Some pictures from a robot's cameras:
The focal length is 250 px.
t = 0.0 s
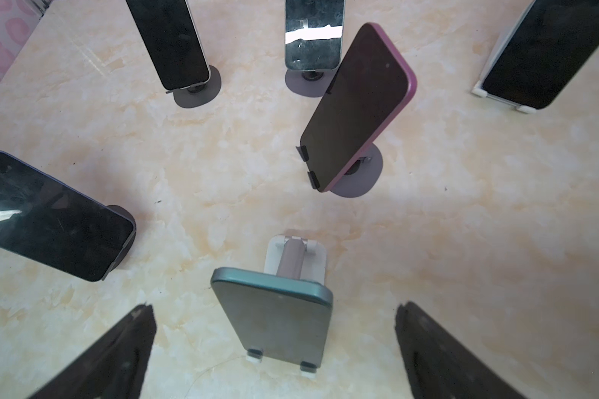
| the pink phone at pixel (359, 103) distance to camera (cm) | 21 |
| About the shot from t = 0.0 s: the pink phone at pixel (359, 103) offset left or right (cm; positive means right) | 7 |
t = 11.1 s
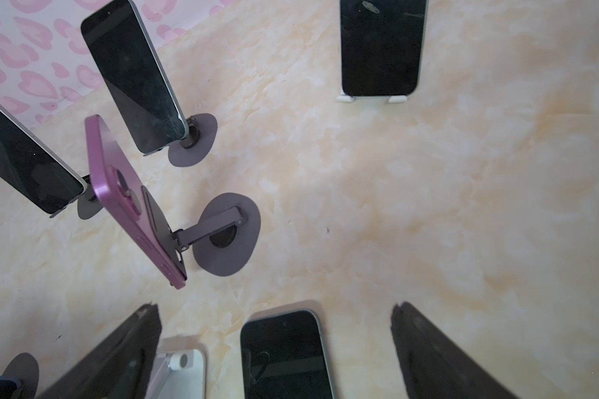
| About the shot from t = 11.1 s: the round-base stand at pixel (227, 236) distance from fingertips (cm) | 18 |
